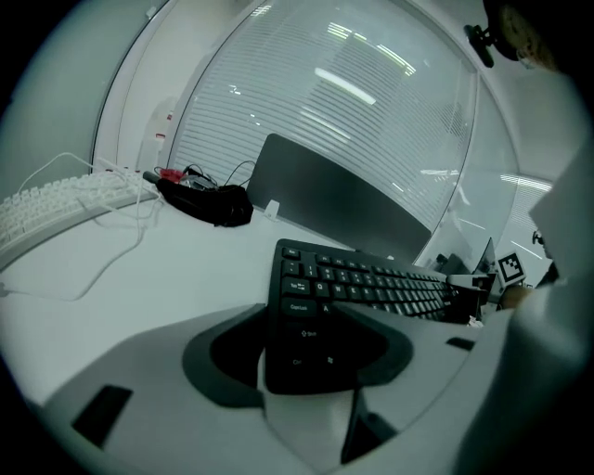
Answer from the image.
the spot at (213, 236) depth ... 22.9 centimetres
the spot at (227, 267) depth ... 18.2 centimetres
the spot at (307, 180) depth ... 42.1 centimetres
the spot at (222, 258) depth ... 19.2 centimetres
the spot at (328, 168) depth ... 40.6 centimetres
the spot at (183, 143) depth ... 36.8 centimetres
